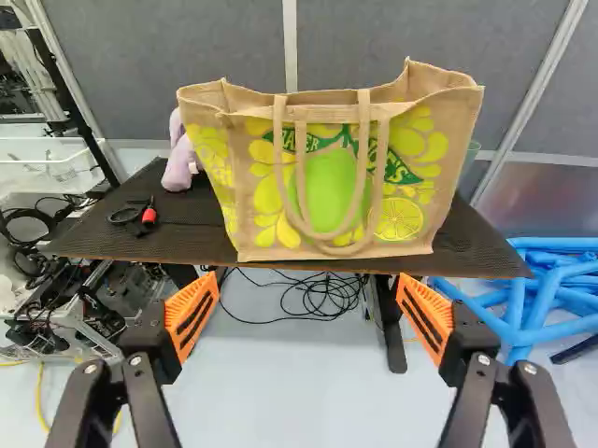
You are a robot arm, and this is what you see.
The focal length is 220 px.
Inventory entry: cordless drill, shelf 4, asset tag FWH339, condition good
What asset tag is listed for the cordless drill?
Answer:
FWH339
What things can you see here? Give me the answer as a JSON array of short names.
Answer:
["tote bag", "dark table", "pink and white plush-looking object", "red and black item", "black cables", "blue tubes", "grey partition panels", "orange and black gripper fingers"]
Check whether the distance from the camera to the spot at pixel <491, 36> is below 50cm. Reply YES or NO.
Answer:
NO
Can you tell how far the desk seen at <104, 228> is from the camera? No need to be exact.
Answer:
52cm
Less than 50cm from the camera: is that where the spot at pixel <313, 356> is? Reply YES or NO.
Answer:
NO
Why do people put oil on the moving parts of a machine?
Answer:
Oil reduces friction, so the parts move smoothly and wear out more slowly.
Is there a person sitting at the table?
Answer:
No, nobody is there.
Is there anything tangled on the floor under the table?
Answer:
Yes, black cables.
